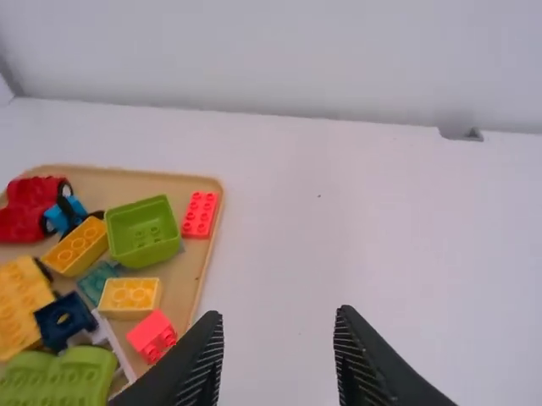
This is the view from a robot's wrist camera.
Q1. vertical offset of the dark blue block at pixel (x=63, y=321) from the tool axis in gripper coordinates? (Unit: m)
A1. down by 0.122

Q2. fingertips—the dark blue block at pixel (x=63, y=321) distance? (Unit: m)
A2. 0.241

